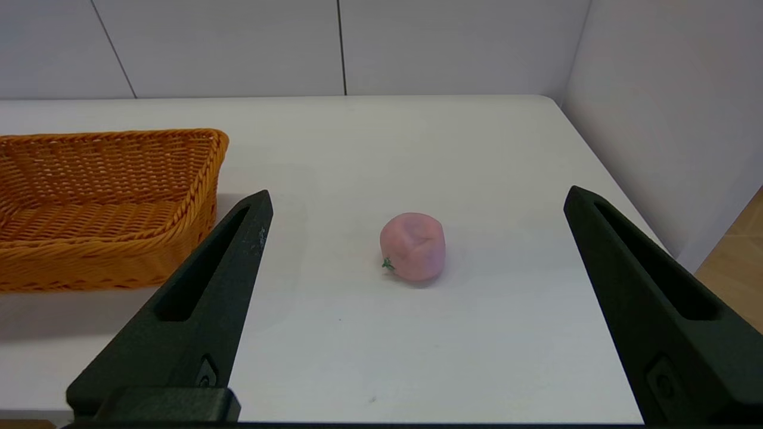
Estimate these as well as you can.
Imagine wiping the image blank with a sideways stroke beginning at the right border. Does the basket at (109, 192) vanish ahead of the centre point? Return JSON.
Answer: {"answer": "no"}
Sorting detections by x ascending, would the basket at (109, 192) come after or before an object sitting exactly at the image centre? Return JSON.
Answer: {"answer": "before"}
